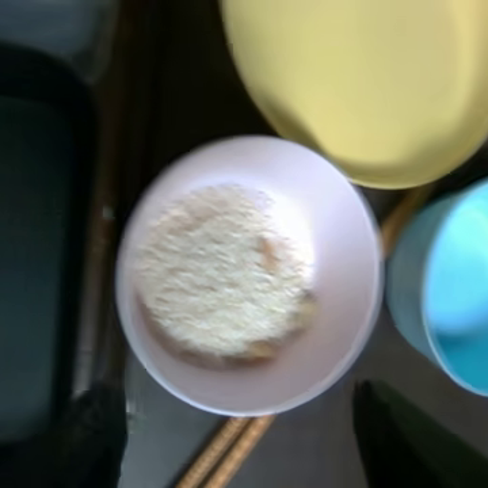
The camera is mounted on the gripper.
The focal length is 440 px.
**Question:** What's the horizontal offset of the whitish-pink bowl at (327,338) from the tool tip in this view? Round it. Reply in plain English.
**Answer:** Around 5 cm right.

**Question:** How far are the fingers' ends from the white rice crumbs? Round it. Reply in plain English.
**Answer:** It measures 12 cm.

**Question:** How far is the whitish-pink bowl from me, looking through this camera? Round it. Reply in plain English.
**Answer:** Depth: 22 cm.

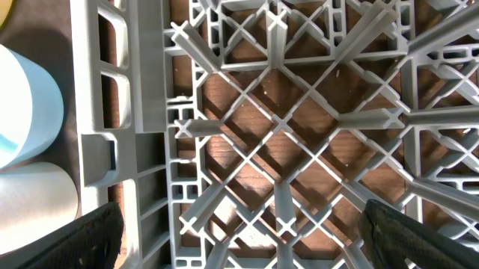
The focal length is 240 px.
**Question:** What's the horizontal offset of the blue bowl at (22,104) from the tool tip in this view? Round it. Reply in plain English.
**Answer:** Around 22 cm left.

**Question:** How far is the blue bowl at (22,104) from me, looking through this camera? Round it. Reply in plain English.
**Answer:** Depth: 25 cm.

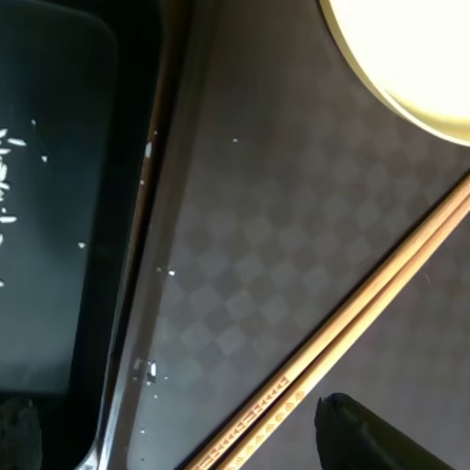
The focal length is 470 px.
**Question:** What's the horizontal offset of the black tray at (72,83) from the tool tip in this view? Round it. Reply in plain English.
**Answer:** Around 4 cm left.

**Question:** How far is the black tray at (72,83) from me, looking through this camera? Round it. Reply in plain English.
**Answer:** Depth: 18 cm.

